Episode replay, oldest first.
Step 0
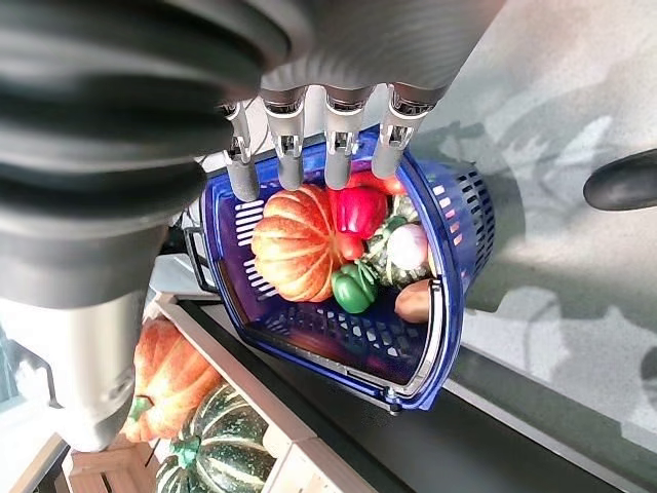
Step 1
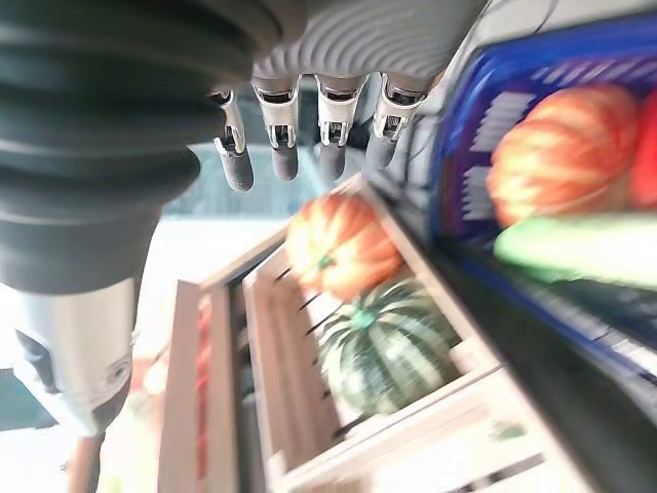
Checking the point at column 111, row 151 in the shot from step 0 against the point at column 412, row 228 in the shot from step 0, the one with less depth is the point at column 111, row 151 in the shot from step 0.
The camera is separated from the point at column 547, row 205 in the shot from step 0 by 0.576 m.
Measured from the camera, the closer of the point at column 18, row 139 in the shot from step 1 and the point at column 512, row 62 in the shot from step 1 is the point at column 18, row 139 in the shot from step 1.
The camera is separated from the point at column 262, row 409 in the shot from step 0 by 0.456 m.
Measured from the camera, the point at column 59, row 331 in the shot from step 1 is 0.080 m away.
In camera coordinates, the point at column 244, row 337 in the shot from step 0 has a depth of 0.604 m.
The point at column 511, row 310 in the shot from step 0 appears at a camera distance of 0.669 m.
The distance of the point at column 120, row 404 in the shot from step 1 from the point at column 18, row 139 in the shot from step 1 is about 0.101 m.
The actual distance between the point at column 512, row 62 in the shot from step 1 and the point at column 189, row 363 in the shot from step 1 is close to 0.717 m.
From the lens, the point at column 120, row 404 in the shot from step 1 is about 0.116 m away.
